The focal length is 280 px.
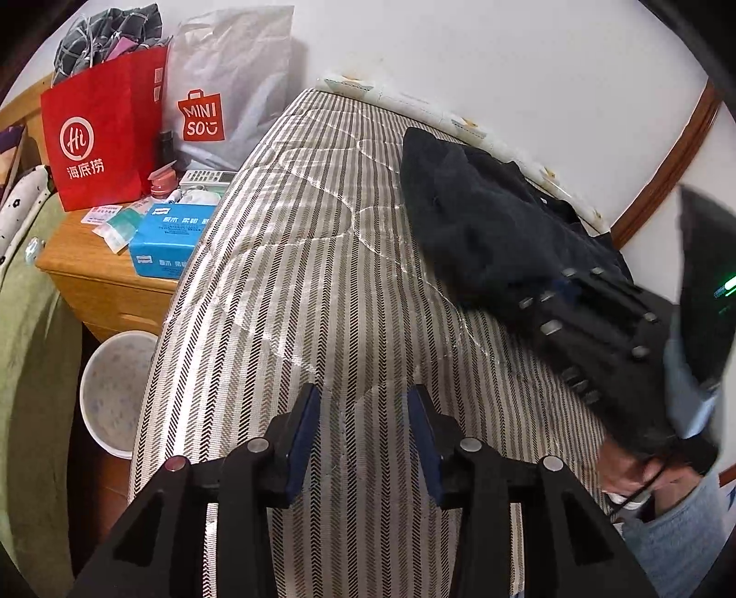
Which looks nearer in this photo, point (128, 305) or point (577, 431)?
point (577, 431)

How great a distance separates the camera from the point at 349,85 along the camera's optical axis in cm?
36.8

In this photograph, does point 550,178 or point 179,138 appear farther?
point 550,178

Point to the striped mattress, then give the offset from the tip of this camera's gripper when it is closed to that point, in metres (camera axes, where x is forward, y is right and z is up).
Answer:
[295, 285], offset (0.021, -0.038, 0.053)

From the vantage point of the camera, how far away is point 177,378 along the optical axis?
0.104 metres

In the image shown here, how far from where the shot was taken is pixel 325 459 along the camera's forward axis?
4.32 inches

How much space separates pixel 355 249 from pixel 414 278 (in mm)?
43

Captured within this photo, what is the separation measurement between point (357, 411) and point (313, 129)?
0.989 feet

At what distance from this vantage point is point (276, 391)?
0.385 ft

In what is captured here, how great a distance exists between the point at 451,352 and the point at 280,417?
0.354ft

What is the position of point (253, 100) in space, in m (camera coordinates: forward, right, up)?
(0.334, -0.182, 0.358)

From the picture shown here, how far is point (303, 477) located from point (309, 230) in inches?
5.84

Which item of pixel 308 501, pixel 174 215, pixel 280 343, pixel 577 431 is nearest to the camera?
pixel 308 501

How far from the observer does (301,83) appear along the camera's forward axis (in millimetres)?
385

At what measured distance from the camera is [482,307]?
0.192m

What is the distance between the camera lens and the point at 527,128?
0.446 m

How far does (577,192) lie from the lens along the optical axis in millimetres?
552

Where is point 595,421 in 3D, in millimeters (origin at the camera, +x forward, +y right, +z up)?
(175, 204, -90)
